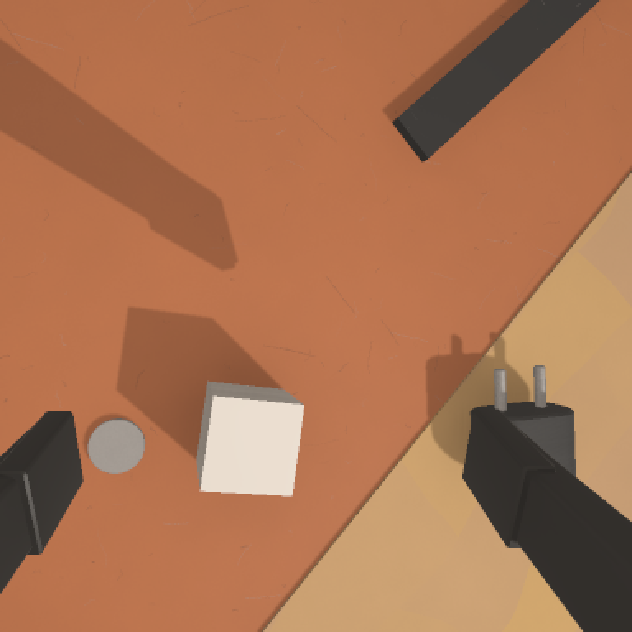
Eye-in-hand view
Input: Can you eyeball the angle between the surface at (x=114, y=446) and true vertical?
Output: 90 degrees
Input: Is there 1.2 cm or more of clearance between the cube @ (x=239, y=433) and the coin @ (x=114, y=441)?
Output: yes
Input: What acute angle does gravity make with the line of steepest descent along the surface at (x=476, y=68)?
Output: 90 degrees
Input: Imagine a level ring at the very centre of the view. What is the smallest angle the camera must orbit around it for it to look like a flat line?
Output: 73 degrees
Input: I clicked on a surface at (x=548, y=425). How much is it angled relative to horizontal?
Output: 2 degrees
